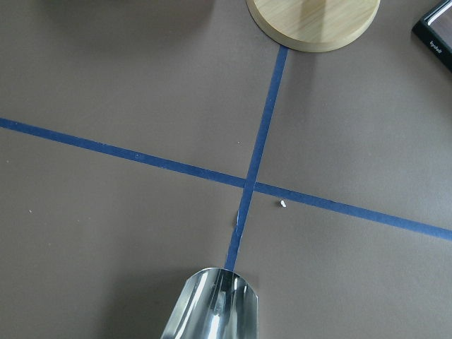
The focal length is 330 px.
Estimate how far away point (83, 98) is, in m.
0.355
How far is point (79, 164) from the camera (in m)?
0.346
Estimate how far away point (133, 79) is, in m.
0.358
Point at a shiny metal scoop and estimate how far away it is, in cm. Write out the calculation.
Position in the image: (215, 307)
Opposite edges: (176, 303), (257, 303)
Size in the image = 257 − 176 = 81 px
Actual size ≈ 7.8 cm
Distance = focal length × actual size / size in the image = 330 × 7.8 / 81 = 31.8 cm
